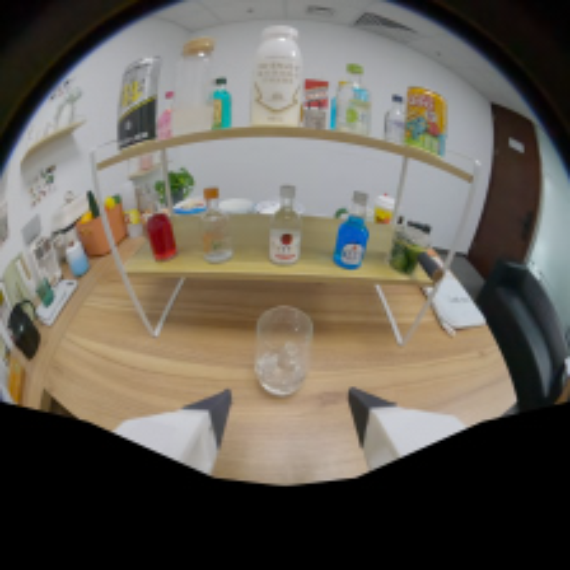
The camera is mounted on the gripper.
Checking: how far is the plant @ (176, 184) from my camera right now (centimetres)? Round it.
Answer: 122 centimetres from the camera.
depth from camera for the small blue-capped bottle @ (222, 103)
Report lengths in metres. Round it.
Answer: 0.23 metres or so.
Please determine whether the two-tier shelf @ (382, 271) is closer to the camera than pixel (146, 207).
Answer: yes
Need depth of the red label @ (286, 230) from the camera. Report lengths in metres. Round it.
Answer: I'd say 0.25 metres.
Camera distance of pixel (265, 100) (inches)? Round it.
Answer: Its depth is about 6 inches.
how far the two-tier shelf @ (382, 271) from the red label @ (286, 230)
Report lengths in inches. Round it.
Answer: Approximately 6 inches.
